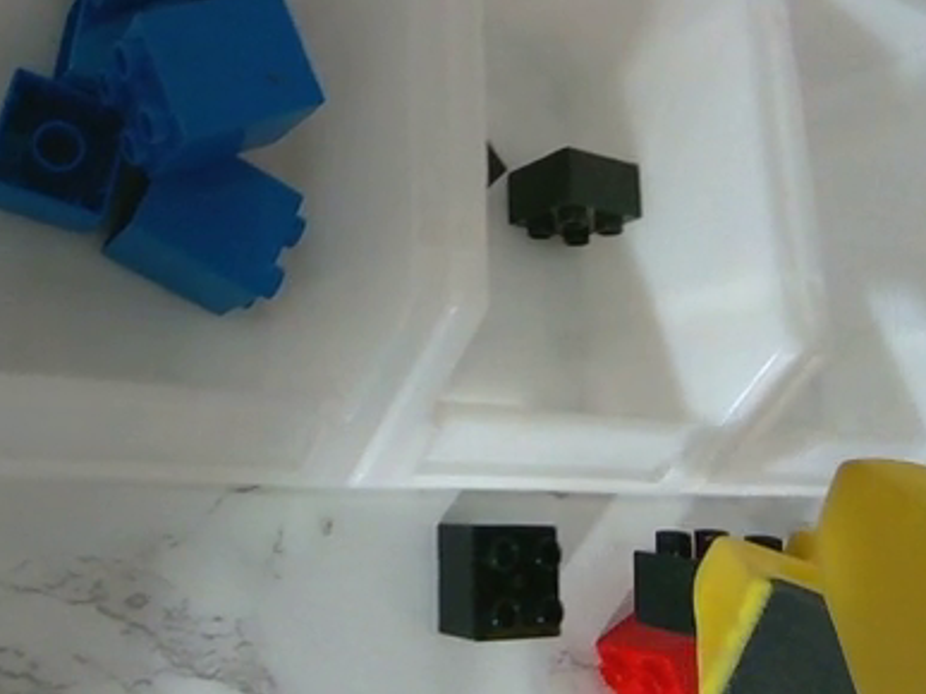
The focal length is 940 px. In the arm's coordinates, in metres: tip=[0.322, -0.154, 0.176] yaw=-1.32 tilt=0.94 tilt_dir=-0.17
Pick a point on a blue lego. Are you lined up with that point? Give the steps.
Blue lego: at (204, 233)
Spot straight below the gripper: (26, 502)
Gap right in the image ≈ 0.031 m
Gap up in the image ≈ 0.066 m
Image right, in the arm's axes = (cos(yaw), sin(yaw)) = (cos(-1.32), sin(-1.32)) = (0.248, -0.969)
Image up, in the arm's axes = (-sin(yaw), cos(yaw)) = (0.969, 0.248)
Move = gap right × image right + gap up × image up = 0.031 × (0.248, -0.969) + 0.066 × (0.969, 0.248) = (0.072, -0.014) m
New position = tip + move = (0.322, -0.154) + (0.072, -0.014) = (0.394, -0.168) m
Distance to move = √(0.072² + (-0.014)²) = 0.073 m
Lined up (within 0.02 m)? 0.073 ≥ 0.02, so no
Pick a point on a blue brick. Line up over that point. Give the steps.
Blue brick: at (49, 168)
Spot straight below the gripper: (26, 502)
Gap right in the image ≈ -0.007 m (measured in the arm's xy plane; from this camera angle, the point appears right of the landing spot)
Gap up in the image ≈ 0.080 m
Image right, in the arm's axes = (cos(yaw), sin(yaw)) = (cos(-1.32), sin(-1.32)) = (0.248, -0.969)
Image up, in the arm's axes = (-sin(yaw), cos(yaw)) = (0.969, 0.248)
Move = gap right × image right + gap up × image up = -0.007 × (0.248, -0.969) + 0.080 × (0.969, 0.248) = (0.076, 0.027) m
New position = tip + move = (0.322, -0.154) + (0.076, 0.027) = (0.398, -0.127) m
Distance to move = √(0.076² + 0.027²) = 0.081 m
Already lined up (within 0.02 m)? 0.081 ≥ 0.02, so no
